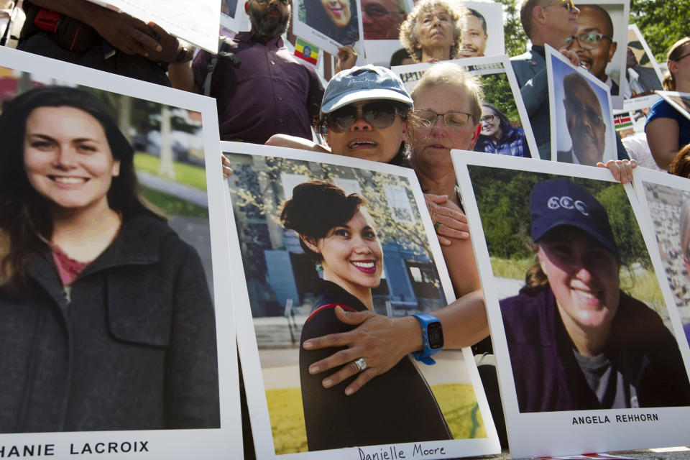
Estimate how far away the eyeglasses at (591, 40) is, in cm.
442.2
